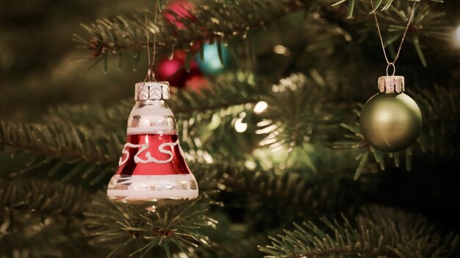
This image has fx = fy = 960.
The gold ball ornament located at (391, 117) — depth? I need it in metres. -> 0.497 m
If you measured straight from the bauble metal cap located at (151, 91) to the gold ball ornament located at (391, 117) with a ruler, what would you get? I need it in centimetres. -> 12.7 cm
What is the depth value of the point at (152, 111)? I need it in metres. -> 0.512 m
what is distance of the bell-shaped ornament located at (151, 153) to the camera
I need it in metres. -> 0.506 m
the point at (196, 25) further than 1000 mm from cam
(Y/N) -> N
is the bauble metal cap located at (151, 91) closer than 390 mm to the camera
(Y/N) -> N
